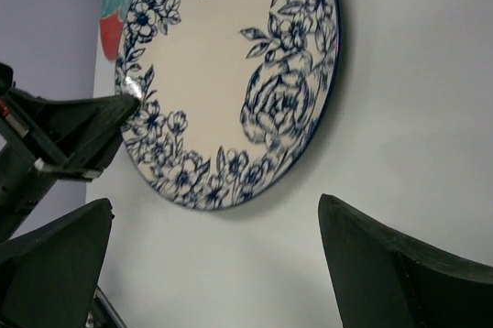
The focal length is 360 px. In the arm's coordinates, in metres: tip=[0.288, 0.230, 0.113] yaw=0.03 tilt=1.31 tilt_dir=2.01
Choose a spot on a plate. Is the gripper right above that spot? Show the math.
Plate: at (228, 55)
Where the gripper would land: (344, 212)
Error right in the image ~ -0.087 m
Error up in the image ~ 0.127 m
Image right, in the arm's axes = (cos(yaw), sin(yaw)) = (cos(0.03), sin(0.03)) = (1.000, 0.030)
Image up, in the arm's axes = (-sin(yaw), cos(yaw)) = (-0.030, 1.000)
Move = error right * image right + error up * image up = -0.087 * (1.000, 0.030) + 0.127 * (-0.030, 1.000) = (-0.091, 0.124) m
New position = tip + move = (0.288, 0.230) + (-0.091, 0.124) = (0.197, 0.354) m
Length of the move = sqrt((-0.091)**2 + 0.124**2) = 0.154 m
Lined up (within 0.02 m)? 0.154 >= 0.02, so no
